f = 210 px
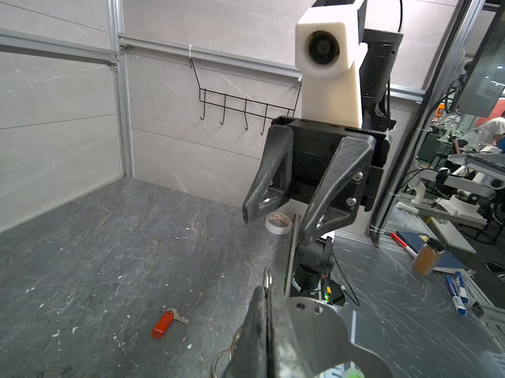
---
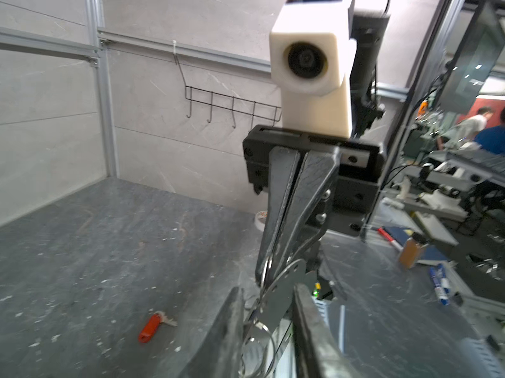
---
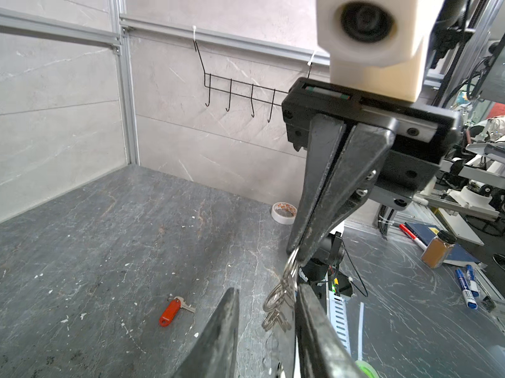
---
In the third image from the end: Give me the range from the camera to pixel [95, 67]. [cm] Estimated at 72.2 cm.
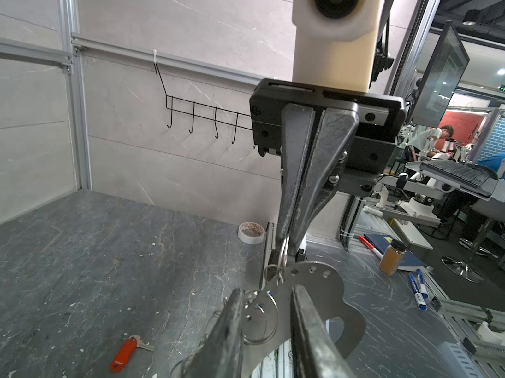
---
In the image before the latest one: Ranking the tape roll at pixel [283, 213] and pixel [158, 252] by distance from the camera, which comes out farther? Farther: the tape roll at pixel [283, 213]
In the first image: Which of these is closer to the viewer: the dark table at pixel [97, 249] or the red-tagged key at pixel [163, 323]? It looks like the red-tagged key is nearer.
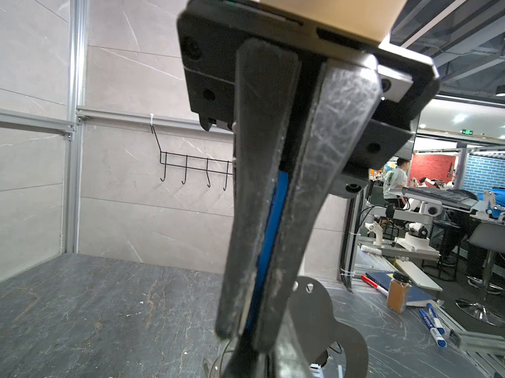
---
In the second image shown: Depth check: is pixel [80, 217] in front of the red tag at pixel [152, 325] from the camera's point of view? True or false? false
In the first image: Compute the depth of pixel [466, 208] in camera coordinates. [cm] It's roughly 96.4 cm from the lens.
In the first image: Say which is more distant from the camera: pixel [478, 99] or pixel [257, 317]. I'd go with pixel [478, 99].
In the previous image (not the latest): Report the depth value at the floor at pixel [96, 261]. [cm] It's 56.1 cm away.
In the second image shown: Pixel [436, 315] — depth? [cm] 51.6 cm from the camera.
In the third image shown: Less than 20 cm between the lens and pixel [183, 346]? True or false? false
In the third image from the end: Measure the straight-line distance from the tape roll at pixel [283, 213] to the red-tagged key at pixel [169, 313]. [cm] About 42.8 cm.
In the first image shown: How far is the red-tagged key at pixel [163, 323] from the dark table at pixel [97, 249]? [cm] Around 27.7 cm.
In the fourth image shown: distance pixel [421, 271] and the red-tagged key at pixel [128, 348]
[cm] Roughly 86.3 cm.
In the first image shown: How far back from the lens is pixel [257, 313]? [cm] Roughly 8.1 cm from the viewpoint.
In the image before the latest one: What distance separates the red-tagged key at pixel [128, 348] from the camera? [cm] Roughly 40.3 cm.
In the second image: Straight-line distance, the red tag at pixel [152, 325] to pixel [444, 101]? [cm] Straight line: 78.1 cm.
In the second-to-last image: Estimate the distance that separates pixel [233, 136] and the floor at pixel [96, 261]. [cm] Straight line: 50.2 cm.
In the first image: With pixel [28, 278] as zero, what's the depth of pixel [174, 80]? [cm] Around 28.3 cm, I think.
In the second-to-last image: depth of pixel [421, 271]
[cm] About 70.7 cm.
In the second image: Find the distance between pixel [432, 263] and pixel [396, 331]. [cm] 34.2 cm or so.
